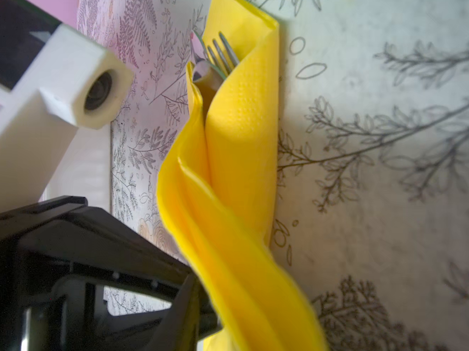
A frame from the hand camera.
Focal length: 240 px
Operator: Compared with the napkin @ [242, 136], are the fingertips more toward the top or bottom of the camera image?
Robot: bottom
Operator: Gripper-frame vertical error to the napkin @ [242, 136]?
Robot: up 2.0 inches
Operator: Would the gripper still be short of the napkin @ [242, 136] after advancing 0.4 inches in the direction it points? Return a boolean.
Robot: true
